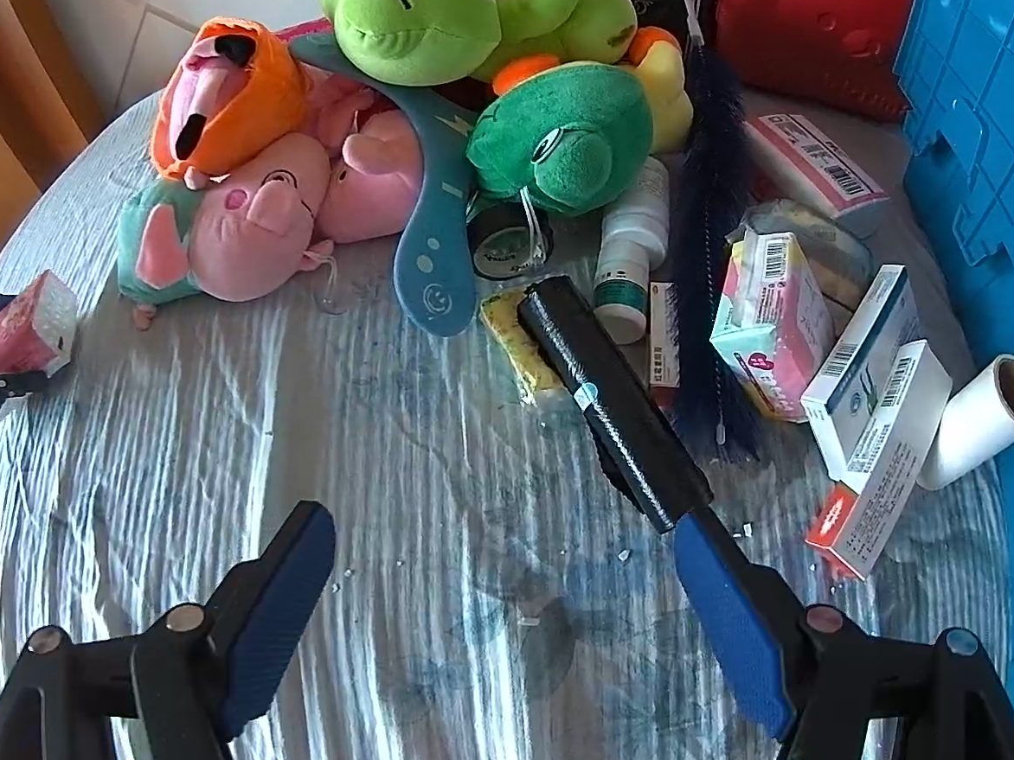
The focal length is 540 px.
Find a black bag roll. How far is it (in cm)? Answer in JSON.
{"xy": [638, 446], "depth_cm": 25.9}
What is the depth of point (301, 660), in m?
0.240
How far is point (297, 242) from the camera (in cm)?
32.4
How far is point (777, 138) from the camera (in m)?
0.344
